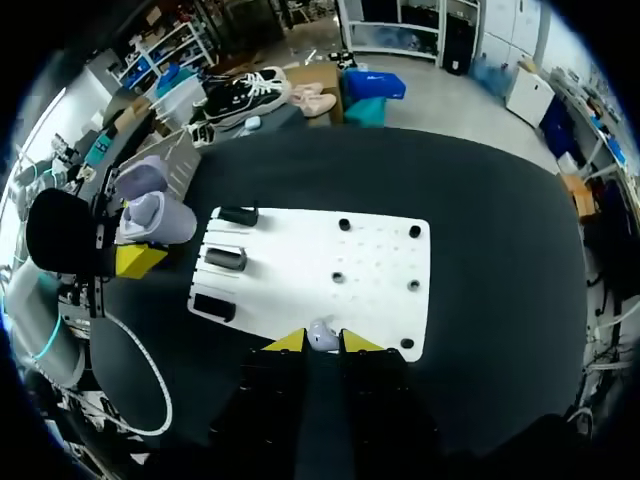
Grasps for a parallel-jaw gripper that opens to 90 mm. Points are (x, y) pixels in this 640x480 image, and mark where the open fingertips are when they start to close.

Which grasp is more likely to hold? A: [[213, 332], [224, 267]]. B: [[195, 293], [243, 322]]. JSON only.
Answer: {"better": "B", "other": "blocked"}

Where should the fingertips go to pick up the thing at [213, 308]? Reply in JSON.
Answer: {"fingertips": [[213, 322], [221, 290]]}

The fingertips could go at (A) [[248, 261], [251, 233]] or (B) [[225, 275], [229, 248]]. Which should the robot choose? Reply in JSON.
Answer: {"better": "B", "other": "finger_hits_object"}

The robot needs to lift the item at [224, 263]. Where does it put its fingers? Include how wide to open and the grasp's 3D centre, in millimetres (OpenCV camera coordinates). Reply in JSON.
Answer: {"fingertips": [[228, 278], [235, 245]], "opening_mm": 43, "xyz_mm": [-115, 14, 244]}

